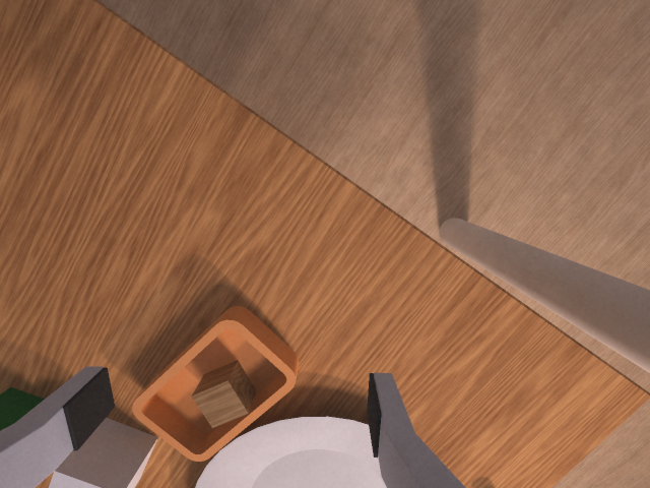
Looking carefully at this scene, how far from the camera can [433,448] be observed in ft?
1.038

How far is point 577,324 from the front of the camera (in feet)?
1.497

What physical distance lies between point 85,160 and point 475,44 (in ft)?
3.264

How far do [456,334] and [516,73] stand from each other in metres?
0.924

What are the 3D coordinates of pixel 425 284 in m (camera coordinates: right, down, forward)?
(0.088, 0.035, 0.275)

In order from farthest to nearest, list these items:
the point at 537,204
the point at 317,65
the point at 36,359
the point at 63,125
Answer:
1. the point at 537,204
2. the point at 317,65
3. the point at 36,359
4. the point at 63,125

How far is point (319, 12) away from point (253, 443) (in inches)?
39.02

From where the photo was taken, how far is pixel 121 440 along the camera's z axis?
297 millimetres

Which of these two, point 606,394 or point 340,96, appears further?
point 340,96

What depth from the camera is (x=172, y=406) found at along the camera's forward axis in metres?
0.303

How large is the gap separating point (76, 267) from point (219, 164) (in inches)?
6.27

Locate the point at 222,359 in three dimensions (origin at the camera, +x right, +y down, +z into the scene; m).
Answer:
(-0.095, 0.107, 0.290)

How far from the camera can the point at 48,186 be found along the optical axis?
25.7 centimetres

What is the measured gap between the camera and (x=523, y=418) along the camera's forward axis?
307mm

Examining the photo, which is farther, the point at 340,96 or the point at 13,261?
the point at 340,96

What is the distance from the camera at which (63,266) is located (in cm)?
27.3

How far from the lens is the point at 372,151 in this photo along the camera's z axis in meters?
0.935
